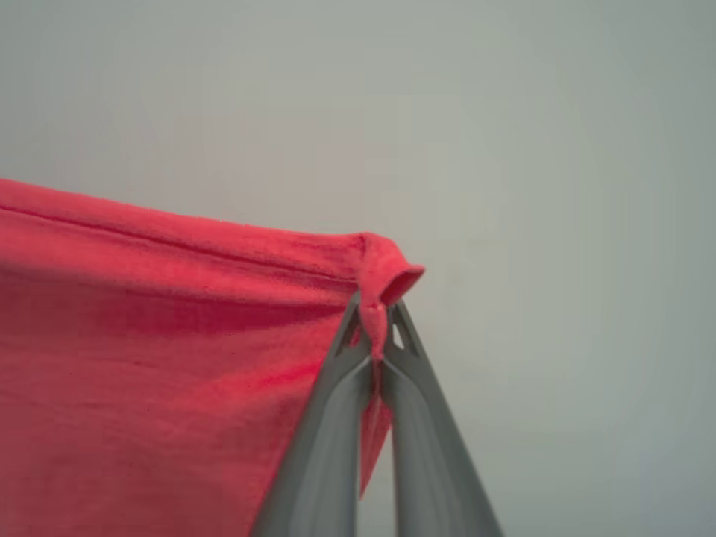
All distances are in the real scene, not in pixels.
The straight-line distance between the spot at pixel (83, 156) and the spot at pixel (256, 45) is one hundred ninety-seven millimetres.
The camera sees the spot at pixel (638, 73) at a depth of one hundred ninety-five millimetres.
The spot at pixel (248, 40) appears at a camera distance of three hundred three millimetres.
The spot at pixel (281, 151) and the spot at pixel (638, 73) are two hundred sixty-four millimetres apart.
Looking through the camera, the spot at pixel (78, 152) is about three hundred forty-four millimetres away.
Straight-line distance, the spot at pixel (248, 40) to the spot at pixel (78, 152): one hundred ninety-seven millimetres.
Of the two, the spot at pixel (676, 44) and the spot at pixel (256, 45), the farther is the spot at pixel (256, 45).
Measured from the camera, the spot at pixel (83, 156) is three hundred forty-three millimetres away.
